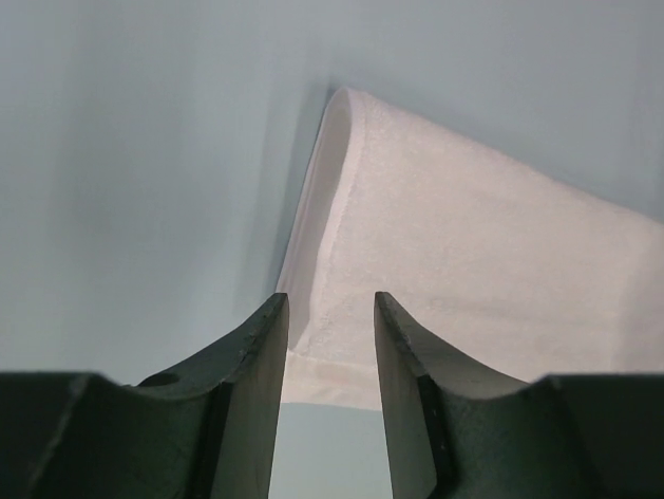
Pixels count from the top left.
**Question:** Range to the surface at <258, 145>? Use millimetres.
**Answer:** 226 mm

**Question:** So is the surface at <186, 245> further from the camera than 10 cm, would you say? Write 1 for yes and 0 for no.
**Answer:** 1

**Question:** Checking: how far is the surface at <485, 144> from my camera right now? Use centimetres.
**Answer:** 28.1 cm

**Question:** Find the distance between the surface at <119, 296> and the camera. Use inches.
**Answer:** 8.0 in

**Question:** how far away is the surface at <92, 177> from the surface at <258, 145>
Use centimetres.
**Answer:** 8.3 cm

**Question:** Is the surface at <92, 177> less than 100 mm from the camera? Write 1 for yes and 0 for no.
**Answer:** 0

